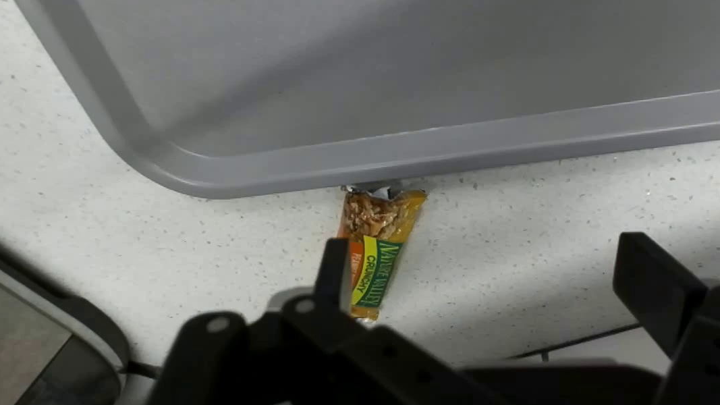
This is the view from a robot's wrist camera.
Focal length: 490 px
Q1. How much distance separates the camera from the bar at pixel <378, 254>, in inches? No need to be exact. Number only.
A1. 12

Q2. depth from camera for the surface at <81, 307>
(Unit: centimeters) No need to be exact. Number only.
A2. 40

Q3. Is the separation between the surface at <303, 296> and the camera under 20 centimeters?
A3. yes

